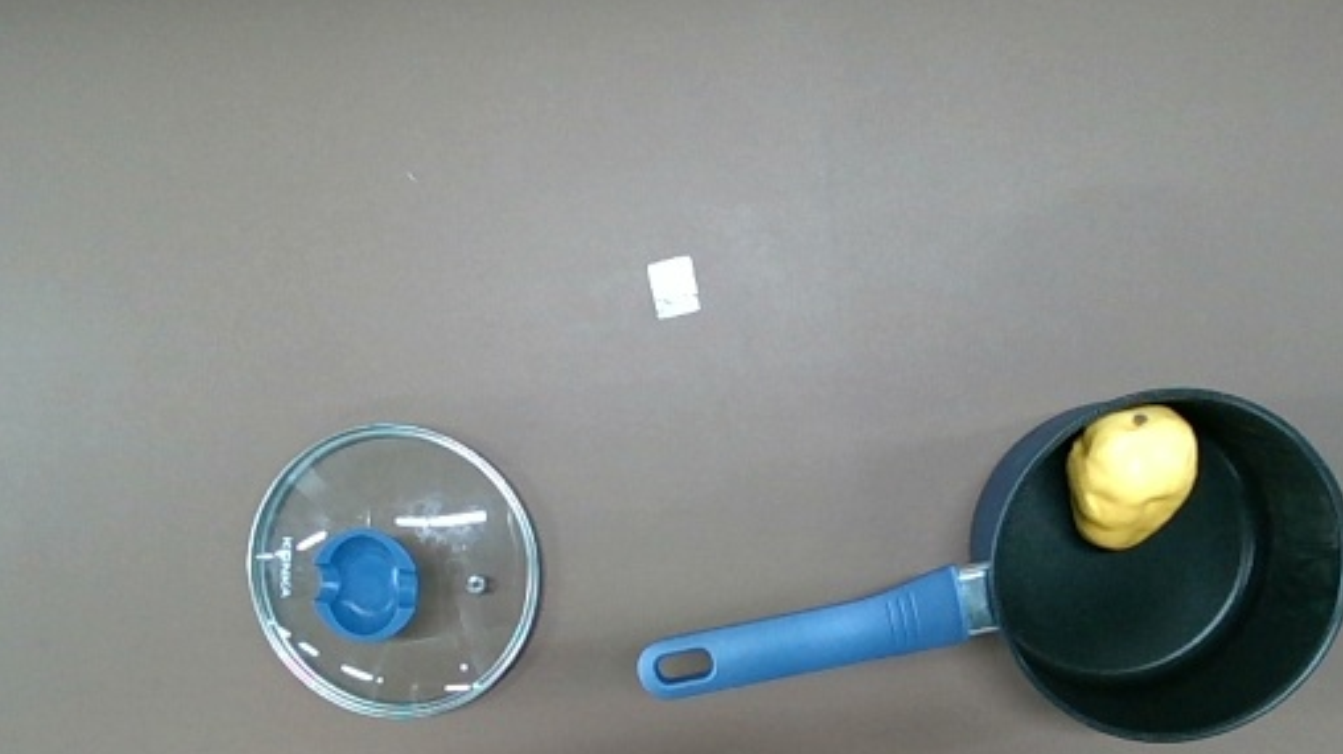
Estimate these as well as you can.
(1) To get to the yellow potato at 1135,456, must the blue knob at 366,572 move right or left in the picture?
Solution: Right.
(2) Down or up in the picture: which way must the yellow potato at 1135,456 go to end up at the blue knob at 366,572?
Solution: Down.
(3) On the screen, which way vertically is the yellow potato at 1135,456 from the blue handle at 918,615? Up or down?
Solution: Up.
(4) Could you check if the blue knob at 366,572 is to the left or right of the blue handle at 918,615 in this image?
Solution: Left.
(5) Can you tell me if the blue knob at 366,572 is narrow enough for a gripper that opens to 7 cm? True or false?
Solution: True.
